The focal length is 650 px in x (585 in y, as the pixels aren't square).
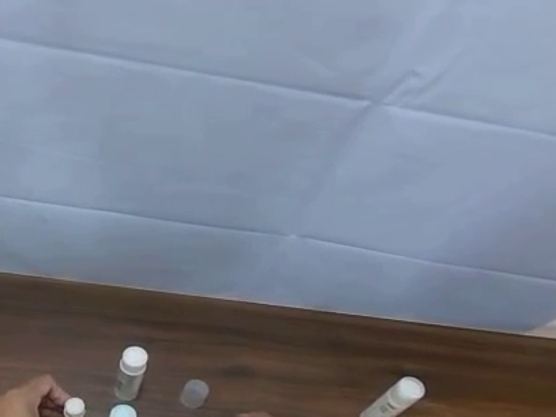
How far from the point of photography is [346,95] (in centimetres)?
52.2

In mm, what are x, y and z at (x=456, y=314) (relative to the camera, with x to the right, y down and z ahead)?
(205, 140, 805)

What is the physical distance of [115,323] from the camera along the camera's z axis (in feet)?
2.368

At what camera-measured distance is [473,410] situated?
741 mm

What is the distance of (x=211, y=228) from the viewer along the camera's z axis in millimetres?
660

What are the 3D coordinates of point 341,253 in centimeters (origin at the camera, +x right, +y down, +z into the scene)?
(6.4, 5.2, 70.0)

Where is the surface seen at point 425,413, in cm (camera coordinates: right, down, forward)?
(16.0, 24.7, 72.3)

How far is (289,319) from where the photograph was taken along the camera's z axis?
772mm

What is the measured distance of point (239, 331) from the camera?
74.6 cm

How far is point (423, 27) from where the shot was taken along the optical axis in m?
0.480

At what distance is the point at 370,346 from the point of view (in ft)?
2.520

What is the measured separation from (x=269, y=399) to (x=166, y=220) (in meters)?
0.240

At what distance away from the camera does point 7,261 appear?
0.694 meters
